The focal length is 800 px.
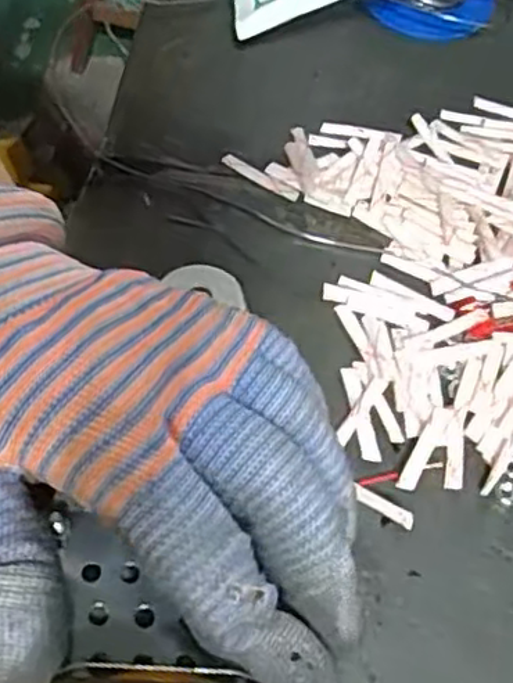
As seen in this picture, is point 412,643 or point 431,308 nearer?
point 412,643

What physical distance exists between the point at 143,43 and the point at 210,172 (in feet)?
0.25

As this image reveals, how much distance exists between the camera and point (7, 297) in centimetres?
20.1

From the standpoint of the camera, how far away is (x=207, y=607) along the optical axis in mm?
180

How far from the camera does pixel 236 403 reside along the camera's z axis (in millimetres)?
202

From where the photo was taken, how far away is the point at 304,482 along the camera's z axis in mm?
194

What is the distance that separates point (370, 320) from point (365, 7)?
16.7 cm

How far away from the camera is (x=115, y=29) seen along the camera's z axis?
138.0cm

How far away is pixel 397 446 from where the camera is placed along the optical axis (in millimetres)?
255

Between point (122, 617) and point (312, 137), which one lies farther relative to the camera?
point (312, 137)

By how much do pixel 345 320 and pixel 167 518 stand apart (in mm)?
118

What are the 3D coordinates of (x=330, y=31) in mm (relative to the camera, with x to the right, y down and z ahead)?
(34, -142, 356)

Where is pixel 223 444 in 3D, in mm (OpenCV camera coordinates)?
(-8, 24, 193)

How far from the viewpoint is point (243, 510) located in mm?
191

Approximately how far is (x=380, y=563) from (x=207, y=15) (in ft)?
0.80

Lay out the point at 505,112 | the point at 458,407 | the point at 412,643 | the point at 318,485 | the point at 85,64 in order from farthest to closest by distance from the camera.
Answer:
1. the point at 85,64
2. the point at 505,112
3. the point at 458,407
4. the point at 412,643
5. the point at 318,485

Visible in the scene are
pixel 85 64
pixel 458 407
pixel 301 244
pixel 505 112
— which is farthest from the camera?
pixel 85 64

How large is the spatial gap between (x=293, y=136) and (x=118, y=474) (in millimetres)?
182

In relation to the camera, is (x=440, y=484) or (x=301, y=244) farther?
(x=301, y=244)

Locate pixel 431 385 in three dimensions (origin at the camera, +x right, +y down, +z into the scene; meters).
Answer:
(0.056, 0.014, 0.262)

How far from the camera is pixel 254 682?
17.7cm

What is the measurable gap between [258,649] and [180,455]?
4.5 cm

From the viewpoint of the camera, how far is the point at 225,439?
0.634 feet
